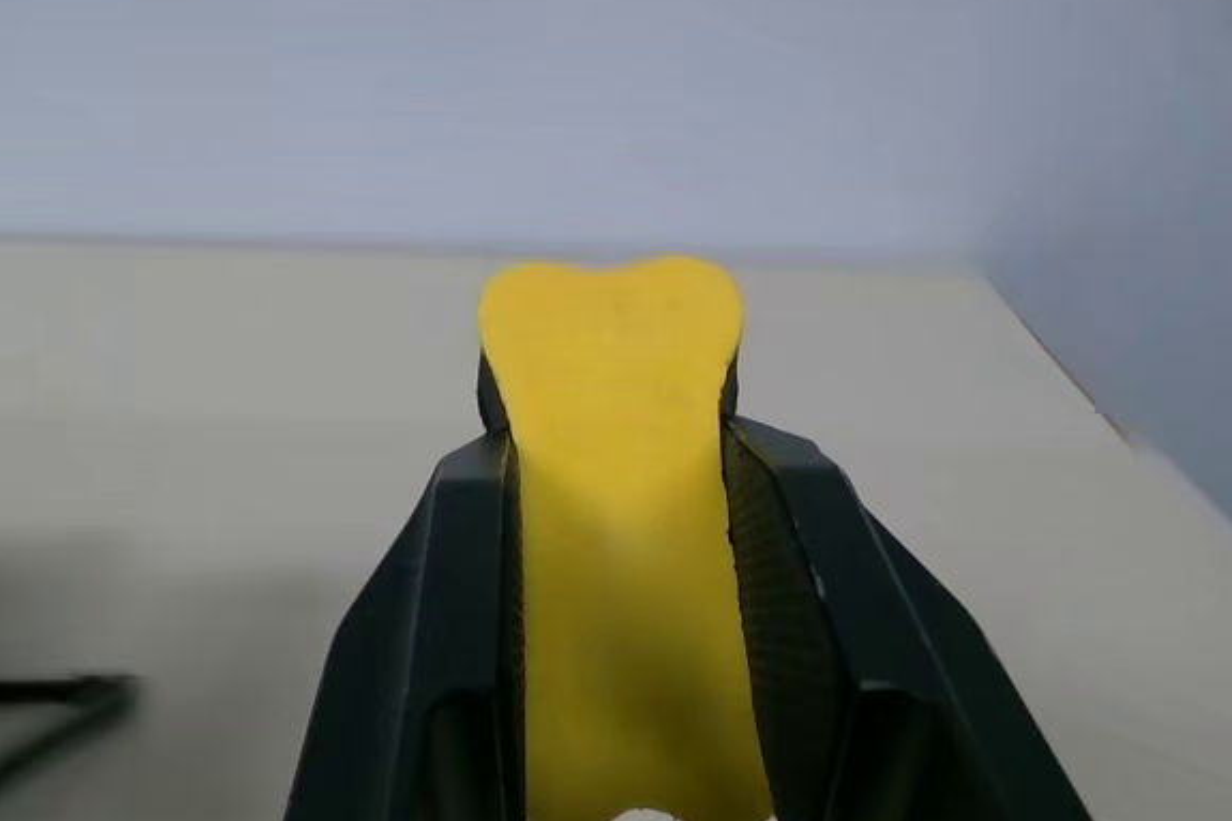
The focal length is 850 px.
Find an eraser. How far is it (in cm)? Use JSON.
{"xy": [626, 551], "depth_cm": 8.7}
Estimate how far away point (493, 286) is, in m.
0.104
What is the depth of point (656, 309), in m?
0.102
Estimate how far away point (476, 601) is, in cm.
6.5
